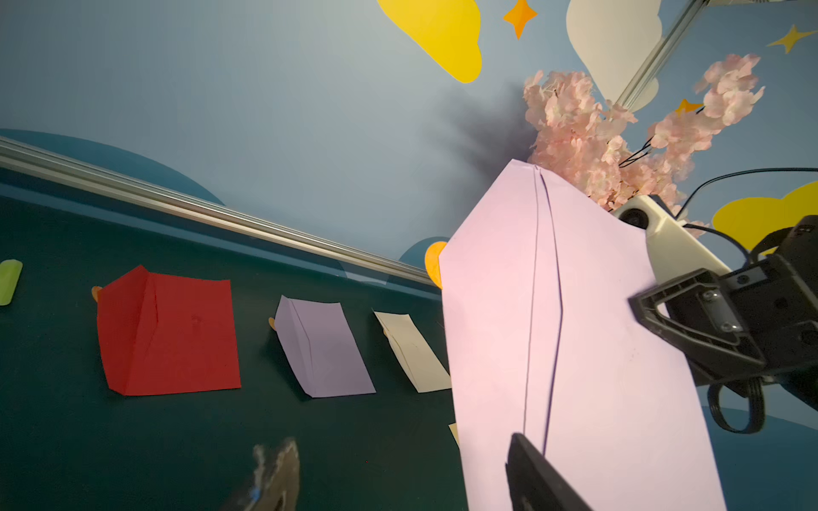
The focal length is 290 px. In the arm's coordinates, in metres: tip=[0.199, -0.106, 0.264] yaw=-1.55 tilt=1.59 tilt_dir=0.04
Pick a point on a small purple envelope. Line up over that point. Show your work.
Small purple envelope: at (322, 350)
Where the gripper would land: below the picture
Gap right in the picture ≈ -0.018 m
Gap up in the picture ≈ 0.311 m
Picture right, in the arm's axes = (cos(yaw), sin(yaw)) = (cos(-1.55), sin(-1.55)) = (0.021, -1.000)
Picture up, in the arm's axes = (-sin(yaw), cos(yaw)) = (1.000, 0.021)
Move = gap right * picture right + gap up * picture up = -0.018 * (0.021, -1.000) + 0.311 * (1.000, 0.021) = (0.311, 0.025) m
Goal = tip + move = (0.199, -0.106) + (0.311, 0.025) = (0.510, -0.081) m
Distance to move = sqrt(0.311^2 + 0.025^2) = 0.312 m
Lined up before the move (within 0.02 m)? 0.312 >= 0.02, so no
